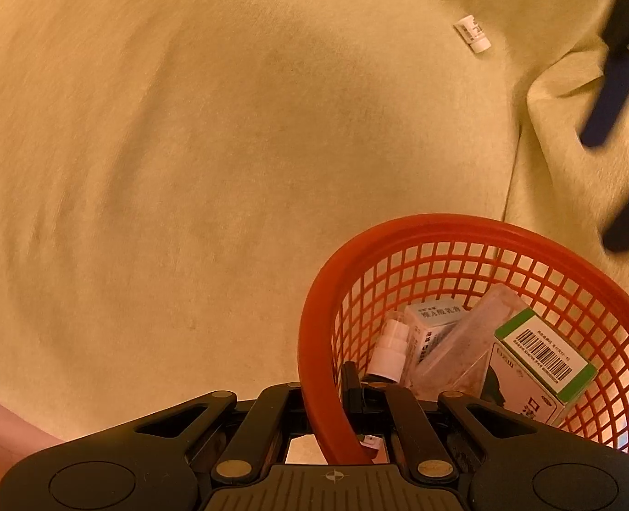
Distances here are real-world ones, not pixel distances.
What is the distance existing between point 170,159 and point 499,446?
0.232 m

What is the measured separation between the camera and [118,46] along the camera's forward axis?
19.5 centimetres

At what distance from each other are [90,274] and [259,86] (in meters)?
0.182

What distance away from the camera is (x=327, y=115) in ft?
0.843

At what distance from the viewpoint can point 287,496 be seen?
4.7 cm

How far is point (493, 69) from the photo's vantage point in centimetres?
34.9

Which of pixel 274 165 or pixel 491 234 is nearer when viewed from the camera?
pixel 491 234

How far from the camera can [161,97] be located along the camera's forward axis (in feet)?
0.684

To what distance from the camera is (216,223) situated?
0.220 metres

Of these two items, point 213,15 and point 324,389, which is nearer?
point 324,389

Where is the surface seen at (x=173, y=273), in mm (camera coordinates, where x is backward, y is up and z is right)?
(-207, -10, -92)

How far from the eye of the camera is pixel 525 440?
54 mm

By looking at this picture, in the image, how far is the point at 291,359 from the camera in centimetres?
23.3

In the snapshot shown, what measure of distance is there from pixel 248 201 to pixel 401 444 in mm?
195

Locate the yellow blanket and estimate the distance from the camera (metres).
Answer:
(197, 154), 0.218 metres

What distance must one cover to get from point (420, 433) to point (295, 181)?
0.204 m

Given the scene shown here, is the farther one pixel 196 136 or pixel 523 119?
pixel 523 119

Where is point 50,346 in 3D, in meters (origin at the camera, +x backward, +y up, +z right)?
(-0.169, -0.054, -0.178)
